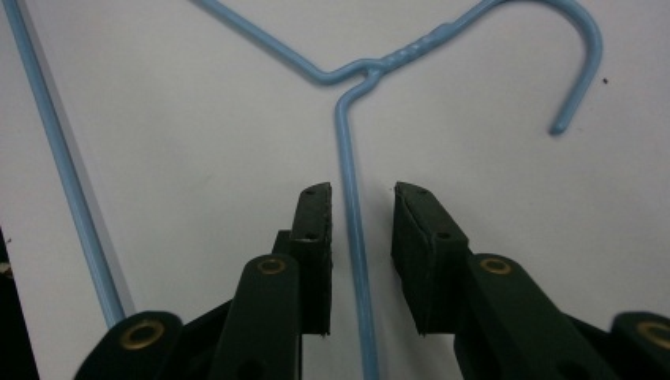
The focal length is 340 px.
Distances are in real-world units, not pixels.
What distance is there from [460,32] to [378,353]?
11.8cm

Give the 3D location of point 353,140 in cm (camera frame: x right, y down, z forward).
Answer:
(0.7, -1.7, 12.2)

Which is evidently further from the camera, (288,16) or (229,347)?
(288,16)

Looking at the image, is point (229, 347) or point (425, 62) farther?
point (425, 62)

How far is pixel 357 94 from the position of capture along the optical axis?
0.125m

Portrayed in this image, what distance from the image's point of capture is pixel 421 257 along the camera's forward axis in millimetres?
73

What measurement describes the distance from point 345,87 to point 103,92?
95 millimetres

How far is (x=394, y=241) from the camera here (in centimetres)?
10.8

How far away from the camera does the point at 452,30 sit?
131mm

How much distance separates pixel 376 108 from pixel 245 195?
5.6 centimetres

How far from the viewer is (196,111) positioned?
129mm

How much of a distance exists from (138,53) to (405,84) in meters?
0.108

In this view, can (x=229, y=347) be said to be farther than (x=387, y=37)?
No

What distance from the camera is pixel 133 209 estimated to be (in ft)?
0.392

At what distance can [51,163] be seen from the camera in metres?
0.127

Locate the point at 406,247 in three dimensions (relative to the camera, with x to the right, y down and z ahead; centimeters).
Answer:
(1.7, 1.4, 8.2)

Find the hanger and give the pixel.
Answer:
(348, 197)

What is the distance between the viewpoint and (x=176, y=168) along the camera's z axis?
0.403ft
